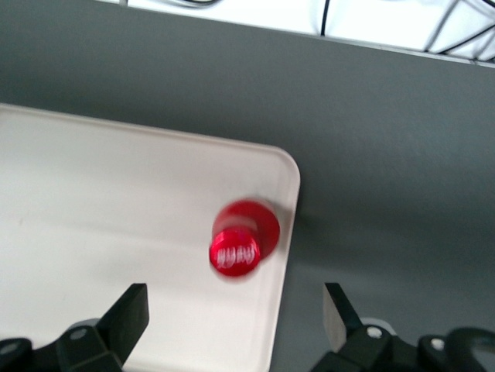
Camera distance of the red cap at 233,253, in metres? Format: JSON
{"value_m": 0.149}
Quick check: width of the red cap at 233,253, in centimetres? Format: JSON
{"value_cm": 2.5}
